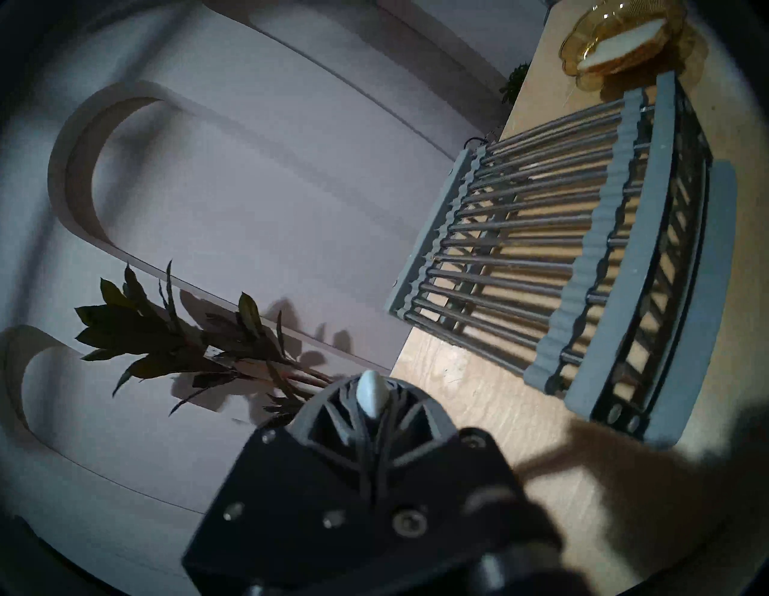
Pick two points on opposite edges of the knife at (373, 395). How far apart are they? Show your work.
Real span ≈ 1.2 cm
Endpoints: (356, 388), (386, 401)
Apparent span = sqrt((386 - 356)^2 + (401 - 388)^2) = 33 px
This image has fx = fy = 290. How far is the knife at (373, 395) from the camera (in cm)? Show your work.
Depth = focal length * real span / apparent span = 290 * 1.2 / 33 = 10.5 cm
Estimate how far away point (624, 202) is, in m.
0.144
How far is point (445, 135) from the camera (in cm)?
183.7
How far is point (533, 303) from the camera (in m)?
0.267
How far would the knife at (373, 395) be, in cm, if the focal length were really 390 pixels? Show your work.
Depth = focal length * real span / apparent span = 390 * 1.2 / 33 = 14.2 cm
